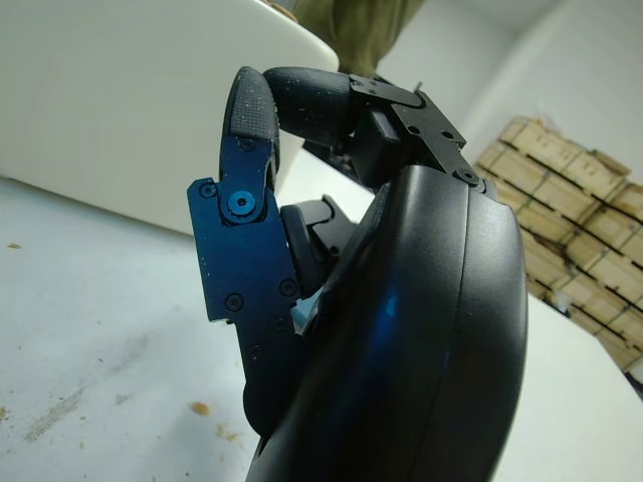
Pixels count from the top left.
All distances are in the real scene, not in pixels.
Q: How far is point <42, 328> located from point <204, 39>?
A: Estimated: 162 mm.
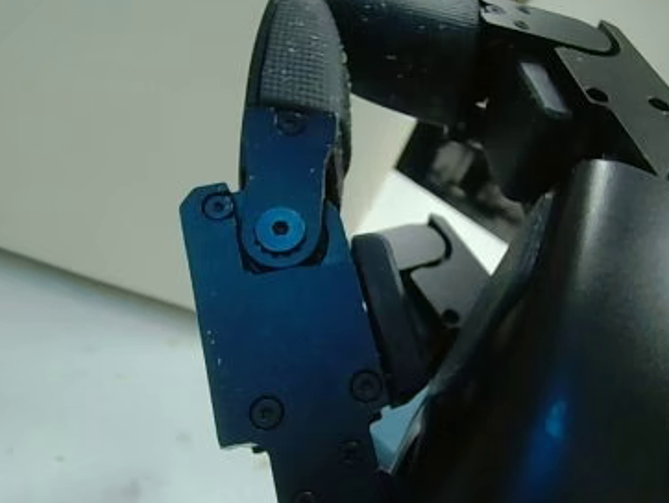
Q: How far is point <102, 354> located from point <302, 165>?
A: Estimated: 189 mm.
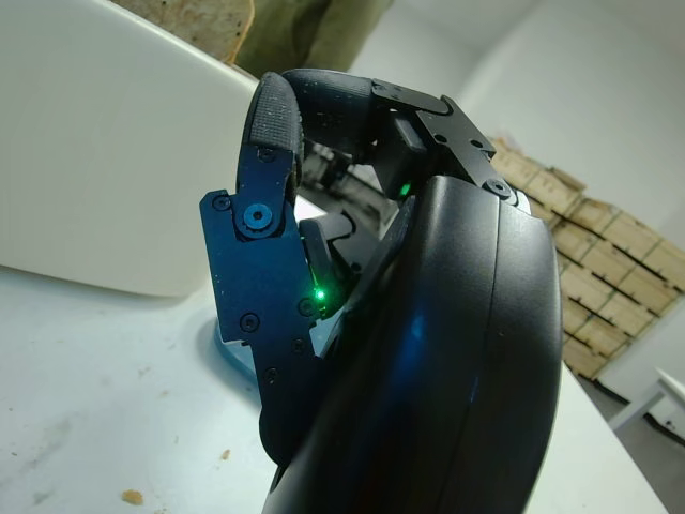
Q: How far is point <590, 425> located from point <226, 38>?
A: Estimated: 639 mm.
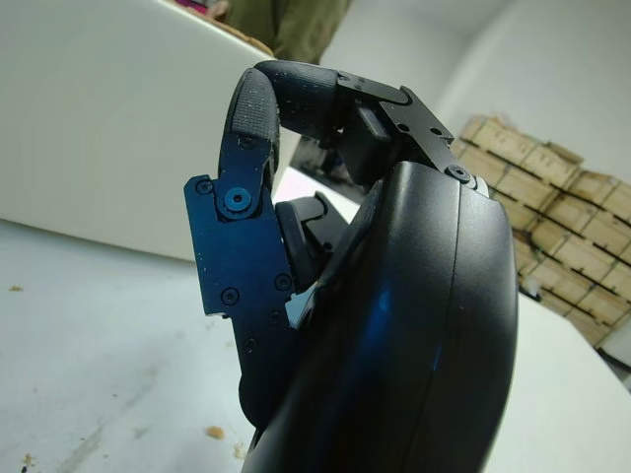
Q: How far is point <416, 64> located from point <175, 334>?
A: Estimated: 2949 mm.
